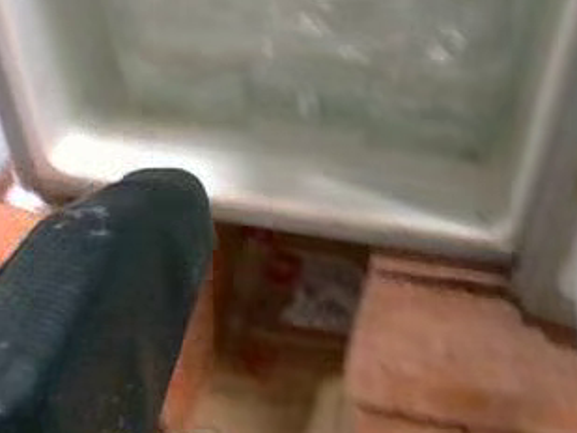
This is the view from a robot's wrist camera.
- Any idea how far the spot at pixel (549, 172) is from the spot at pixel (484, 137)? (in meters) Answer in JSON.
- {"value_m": 0.151}
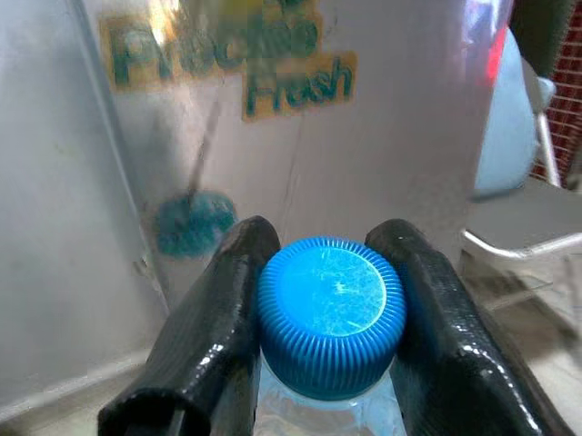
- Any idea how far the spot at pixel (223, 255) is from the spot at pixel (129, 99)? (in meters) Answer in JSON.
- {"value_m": 0.226}
